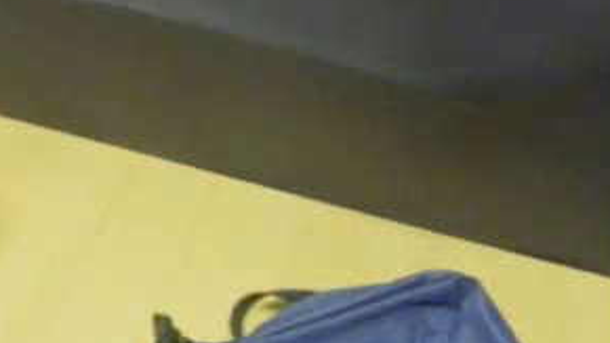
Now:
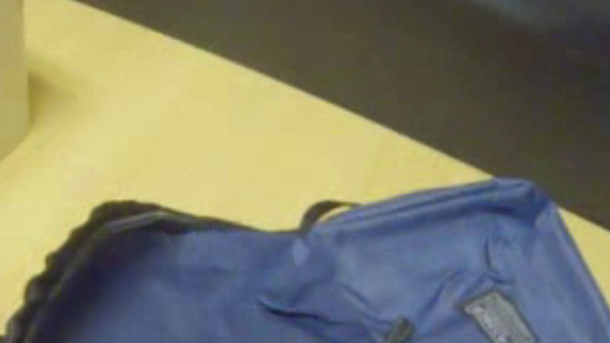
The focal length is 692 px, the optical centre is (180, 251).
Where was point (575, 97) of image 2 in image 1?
[488, 147]
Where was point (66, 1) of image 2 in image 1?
out of view
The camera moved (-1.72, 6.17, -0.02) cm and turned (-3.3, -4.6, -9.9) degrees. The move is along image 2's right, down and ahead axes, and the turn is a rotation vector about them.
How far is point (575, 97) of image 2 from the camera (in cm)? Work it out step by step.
Match in image 1: (488, 147)
Lens distortion: too large to triangulate
Depth ≈ 45.4 cm
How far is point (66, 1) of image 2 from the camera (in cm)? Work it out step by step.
Match in image 1: out of view, so can't triangulate
Depth ≈ 69.8 cm
